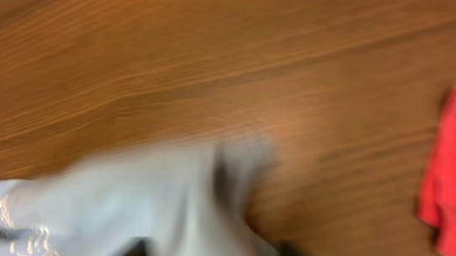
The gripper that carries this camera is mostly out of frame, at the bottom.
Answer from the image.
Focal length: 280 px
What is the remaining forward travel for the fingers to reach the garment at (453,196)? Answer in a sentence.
Along where the gripper points, the separation between its tips and the garment at (453,196) is 10.2 cm.
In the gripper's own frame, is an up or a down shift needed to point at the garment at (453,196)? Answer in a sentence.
In the gripper frame, pointing straight at the garment at (453,196) requires the gripper to move down.
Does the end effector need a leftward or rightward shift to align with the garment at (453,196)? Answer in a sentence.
The lateral correction needed for the garment at (453,196) is to the right.
